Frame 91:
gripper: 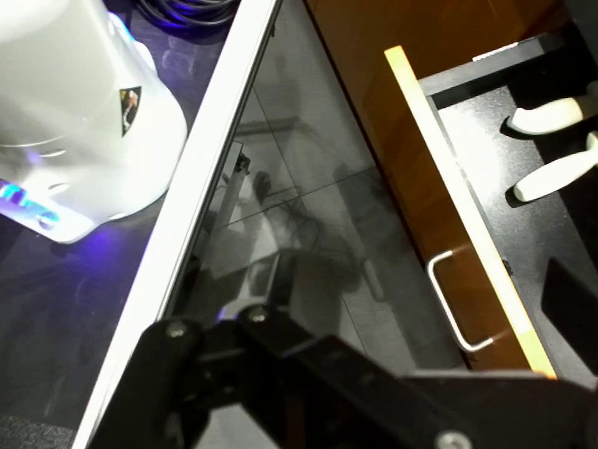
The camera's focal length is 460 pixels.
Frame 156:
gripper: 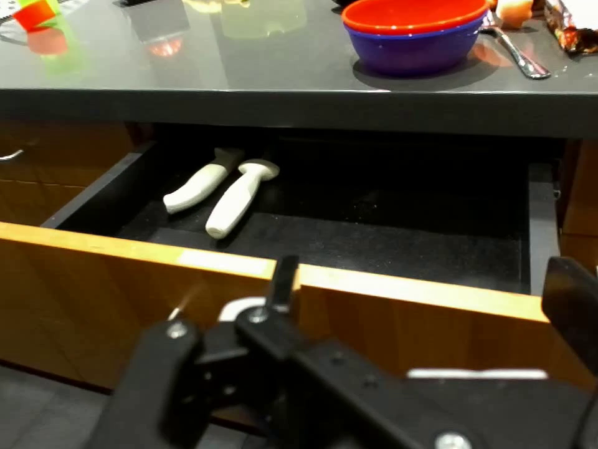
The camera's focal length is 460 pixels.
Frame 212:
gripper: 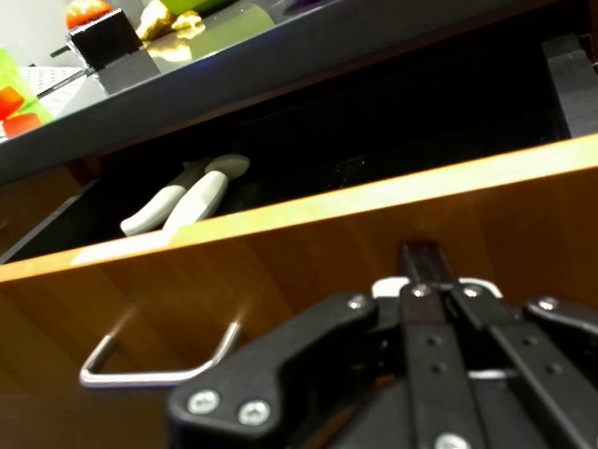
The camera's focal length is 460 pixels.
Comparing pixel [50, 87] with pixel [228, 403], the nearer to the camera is pixel [228, 403].
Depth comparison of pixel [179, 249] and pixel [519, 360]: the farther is pixel [179, 249].
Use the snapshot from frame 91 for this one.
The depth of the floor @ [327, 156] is 1299 millimeters.
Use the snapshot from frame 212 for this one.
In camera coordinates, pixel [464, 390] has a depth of 80 millimeters.
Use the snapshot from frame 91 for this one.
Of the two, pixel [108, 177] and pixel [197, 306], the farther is pixel [197, 306].
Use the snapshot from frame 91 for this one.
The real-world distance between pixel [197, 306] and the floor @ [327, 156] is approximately 537 millimeters.
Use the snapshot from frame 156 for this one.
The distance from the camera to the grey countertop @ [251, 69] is 515 millimeters.
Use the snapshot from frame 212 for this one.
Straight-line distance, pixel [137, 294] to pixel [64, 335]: 64 millimeters.
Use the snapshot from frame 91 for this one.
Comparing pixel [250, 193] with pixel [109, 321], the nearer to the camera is pixel [109, 321].
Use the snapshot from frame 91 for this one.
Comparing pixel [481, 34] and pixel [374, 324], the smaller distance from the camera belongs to pixel [481, 34].
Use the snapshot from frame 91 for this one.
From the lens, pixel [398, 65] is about 430 millimeters away.
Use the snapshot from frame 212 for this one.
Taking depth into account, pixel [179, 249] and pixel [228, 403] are 116 millimeters apart.
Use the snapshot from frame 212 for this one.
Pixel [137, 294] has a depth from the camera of 218 millimeters.
